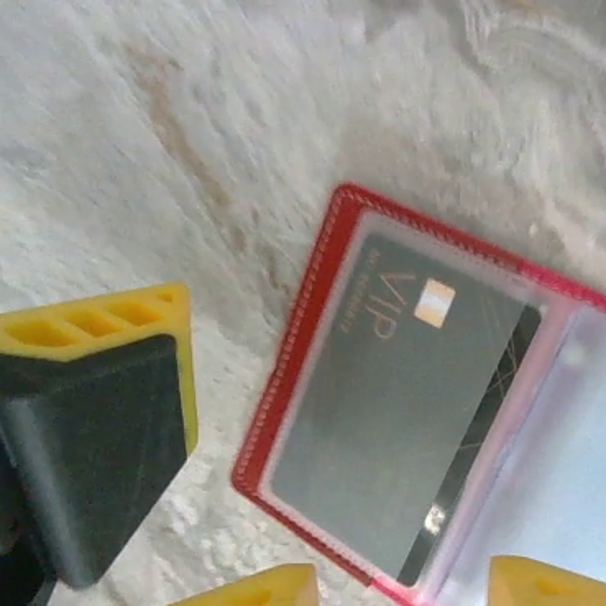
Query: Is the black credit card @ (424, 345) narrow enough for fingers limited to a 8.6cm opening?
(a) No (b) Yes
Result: b
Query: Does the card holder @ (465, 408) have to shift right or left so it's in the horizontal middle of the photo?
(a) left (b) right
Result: a
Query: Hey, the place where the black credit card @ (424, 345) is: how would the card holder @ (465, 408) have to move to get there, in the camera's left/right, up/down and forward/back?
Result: Left 1.1cm, up 1.7cm, forward 0.4cm
